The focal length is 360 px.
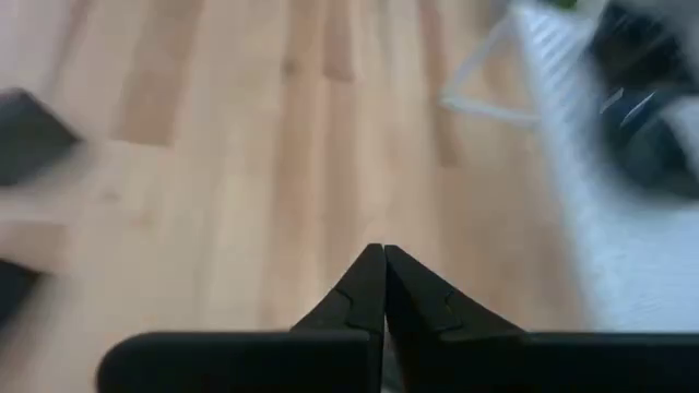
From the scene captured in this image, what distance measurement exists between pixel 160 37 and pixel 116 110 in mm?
92

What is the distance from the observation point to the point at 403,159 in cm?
38.6

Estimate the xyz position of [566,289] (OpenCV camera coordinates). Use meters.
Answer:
(0.242, 0.102, 0.395)

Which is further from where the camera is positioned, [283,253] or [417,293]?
[283,253]

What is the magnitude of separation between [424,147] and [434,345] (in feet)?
1.17

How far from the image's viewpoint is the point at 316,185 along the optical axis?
338mm

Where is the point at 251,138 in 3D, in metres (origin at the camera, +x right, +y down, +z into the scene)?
(-0.091, -0.056, 0.333)

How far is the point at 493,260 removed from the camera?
1.232ft

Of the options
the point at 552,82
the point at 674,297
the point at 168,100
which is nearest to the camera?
the point at 674,297

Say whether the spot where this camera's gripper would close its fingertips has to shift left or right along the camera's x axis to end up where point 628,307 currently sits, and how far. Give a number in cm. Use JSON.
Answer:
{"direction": "right", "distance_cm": 16.6}

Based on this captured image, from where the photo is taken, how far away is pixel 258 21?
0.39 meters

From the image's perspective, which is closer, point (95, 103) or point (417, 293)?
point (417, 293)

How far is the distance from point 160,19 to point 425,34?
32.2cm

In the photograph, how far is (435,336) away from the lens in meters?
0.06

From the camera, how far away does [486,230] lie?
38.8 cm

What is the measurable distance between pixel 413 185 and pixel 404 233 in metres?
0.06

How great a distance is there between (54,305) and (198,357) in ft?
0.91

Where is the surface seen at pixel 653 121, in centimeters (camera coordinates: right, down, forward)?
(23.9, -6.0, 27.8)

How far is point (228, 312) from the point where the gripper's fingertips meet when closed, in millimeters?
203

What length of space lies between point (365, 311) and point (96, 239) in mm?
270

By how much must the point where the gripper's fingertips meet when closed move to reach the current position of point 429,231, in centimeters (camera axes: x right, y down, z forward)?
(7.1, 1.5, 25.2)

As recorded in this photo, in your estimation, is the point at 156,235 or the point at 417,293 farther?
the point at 156,235

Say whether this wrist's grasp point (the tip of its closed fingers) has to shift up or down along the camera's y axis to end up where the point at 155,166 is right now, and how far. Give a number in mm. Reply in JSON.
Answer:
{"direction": "up", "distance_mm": 45}

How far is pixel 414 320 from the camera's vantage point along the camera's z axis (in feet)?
0.23

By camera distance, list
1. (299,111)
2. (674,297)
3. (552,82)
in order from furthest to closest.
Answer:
(299,111), (552,82), (674,297)

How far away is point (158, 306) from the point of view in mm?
256

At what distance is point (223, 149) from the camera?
32.0 cm
